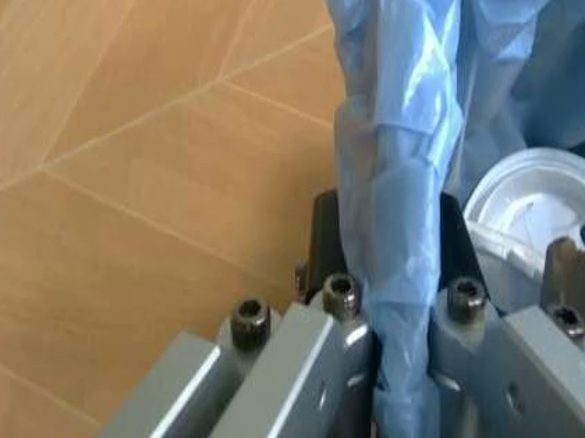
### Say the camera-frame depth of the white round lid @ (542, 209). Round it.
9 inches.

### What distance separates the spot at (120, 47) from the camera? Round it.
21 inches.

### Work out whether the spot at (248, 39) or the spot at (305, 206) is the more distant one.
The spot at (248, 39).

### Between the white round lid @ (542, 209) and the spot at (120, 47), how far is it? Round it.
19 inches.

